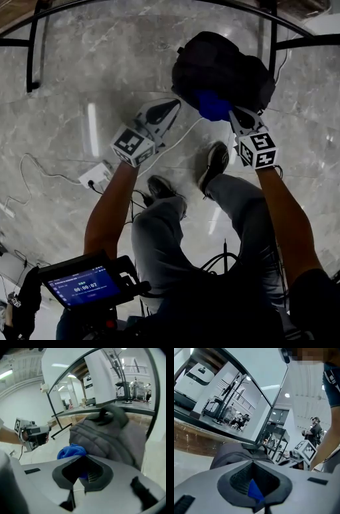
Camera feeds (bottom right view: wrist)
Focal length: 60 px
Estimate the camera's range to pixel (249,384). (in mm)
It's roughly 5528 mm from the lens.

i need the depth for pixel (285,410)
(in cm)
Pixel (285,410) sits about 681.6 cm away.

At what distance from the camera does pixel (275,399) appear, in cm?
Roughly 65.1 cm.

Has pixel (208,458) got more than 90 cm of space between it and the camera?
nope

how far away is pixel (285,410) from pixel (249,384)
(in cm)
Around 495.5 cm.

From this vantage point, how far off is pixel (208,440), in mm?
Approximately 534 mm.

